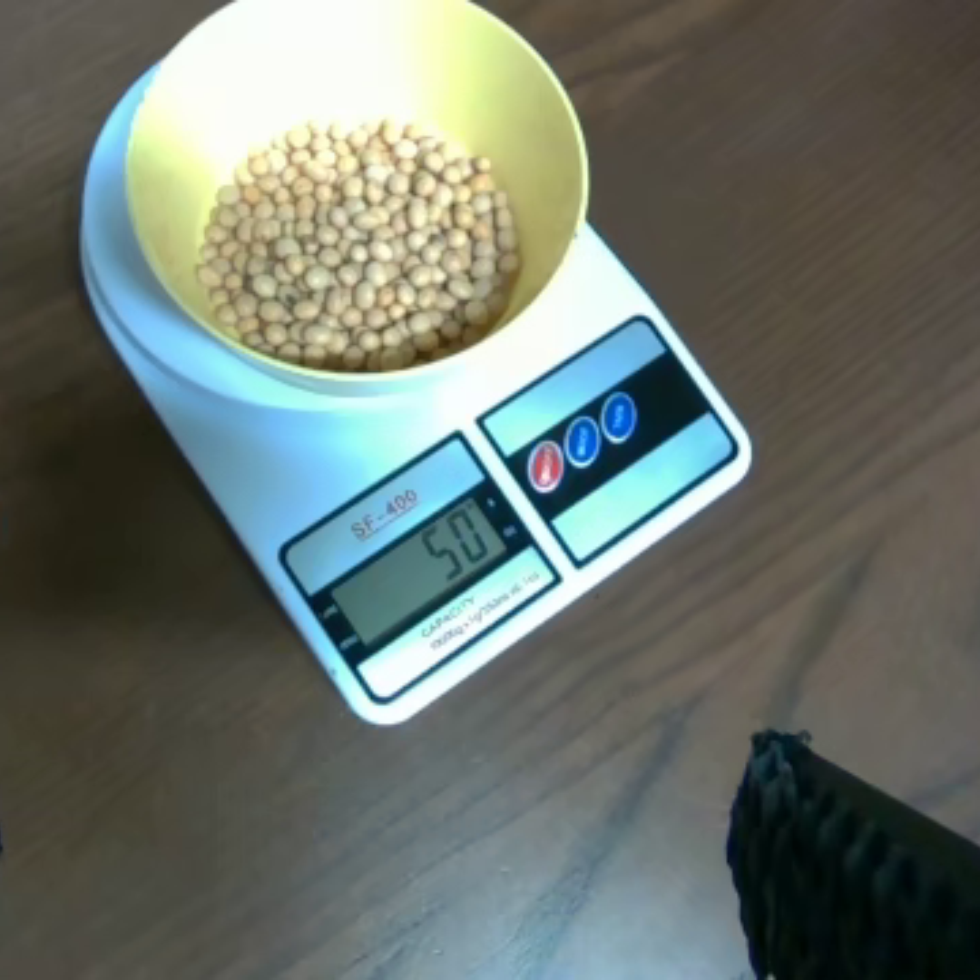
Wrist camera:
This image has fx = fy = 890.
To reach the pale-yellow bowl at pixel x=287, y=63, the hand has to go left.
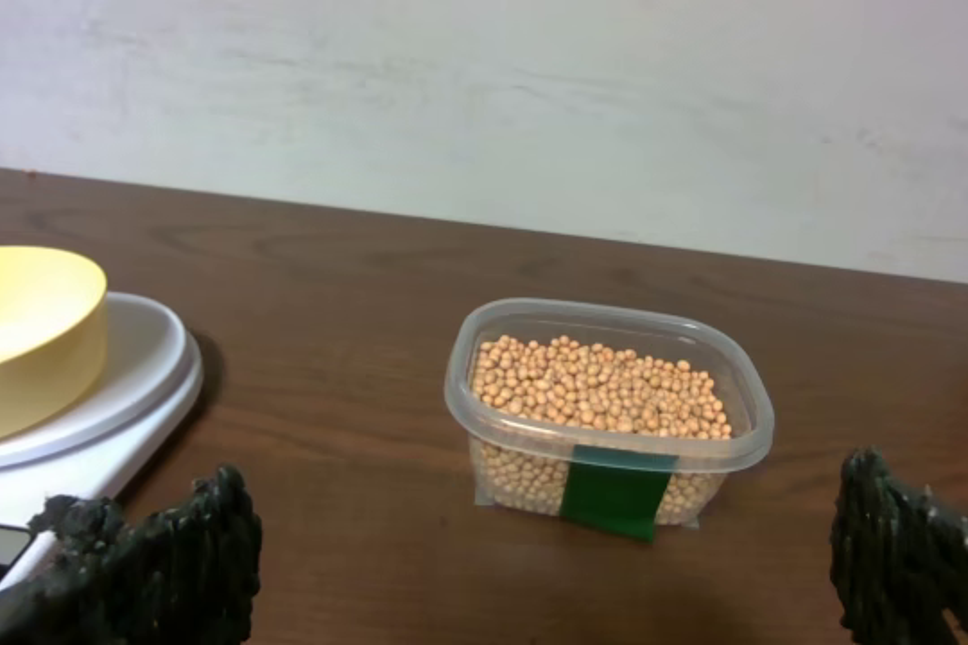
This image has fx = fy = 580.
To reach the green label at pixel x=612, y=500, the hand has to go right.
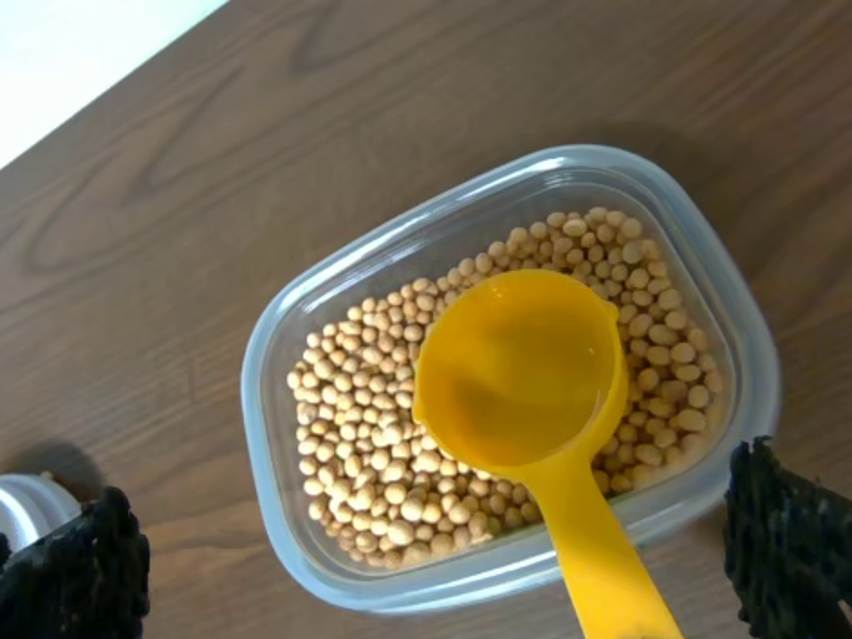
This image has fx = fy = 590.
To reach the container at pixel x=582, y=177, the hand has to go right.
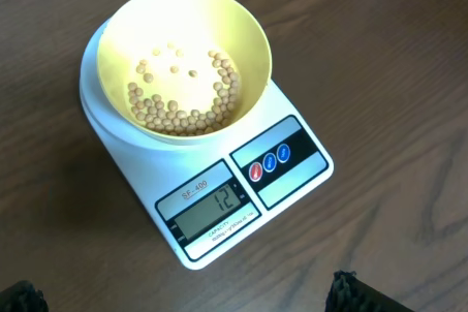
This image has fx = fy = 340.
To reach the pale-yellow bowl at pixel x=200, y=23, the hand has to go right.
